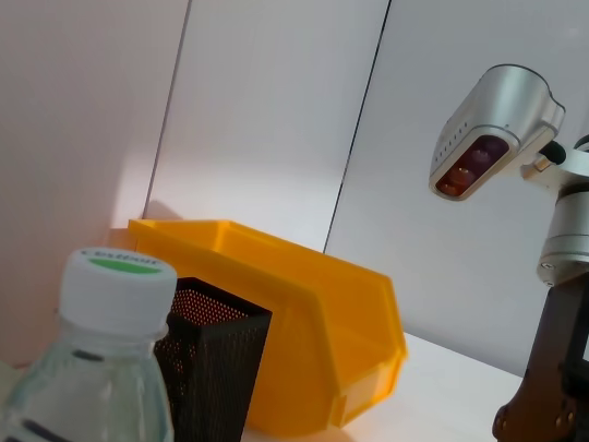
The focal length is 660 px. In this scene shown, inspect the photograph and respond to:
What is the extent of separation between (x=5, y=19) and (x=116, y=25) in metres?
0.093

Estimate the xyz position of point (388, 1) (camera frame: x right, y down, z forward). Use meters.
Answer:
(0.127, -0.296, 0.900)

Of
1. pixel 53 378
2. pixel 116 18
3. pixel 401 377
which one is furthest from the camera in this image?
pixel 401 377

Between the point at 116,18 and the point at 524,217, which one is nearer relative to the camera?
the point at 116,18

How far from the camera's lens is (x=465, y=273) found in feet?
2.838

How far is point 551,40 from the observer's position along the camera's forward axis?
81.8cm

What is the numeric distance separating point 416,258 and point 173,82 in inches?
17.80

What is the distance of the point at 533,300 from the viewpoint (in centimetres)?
82.9

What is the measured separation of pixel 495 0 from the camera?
2.777 feet

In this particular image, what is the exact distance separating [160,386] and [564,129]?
28.77 inches

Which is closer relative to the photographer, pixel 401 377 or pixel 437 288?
pixel 401 377

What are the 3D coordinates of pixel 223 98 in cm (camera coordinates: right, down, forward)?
(-6.8, -11.6, 63.5)

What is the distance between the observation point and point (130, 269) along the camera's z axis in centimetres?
19.0

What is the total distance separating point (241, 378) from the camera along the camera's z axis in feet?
1.361

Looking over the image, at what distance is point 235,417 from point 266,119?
0.372 meters

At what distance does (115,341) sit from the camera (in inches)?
7.35

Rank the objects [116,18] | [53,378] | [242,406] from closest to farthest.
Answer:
[53,378] < [242,406] < [116,18]

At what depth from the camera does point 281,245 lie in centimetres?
62.5

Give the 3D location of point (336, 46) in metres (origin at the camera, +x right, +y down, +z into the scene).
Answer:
(0.051, -0.211, 0.805)

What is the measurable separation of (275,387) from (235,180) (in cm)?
26.8

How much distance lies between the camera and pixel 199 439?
39.5 centimetres

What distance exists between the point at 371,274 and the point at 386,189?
0.348 meters

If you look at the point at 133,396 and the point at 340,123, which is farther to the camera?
the point at 340,123
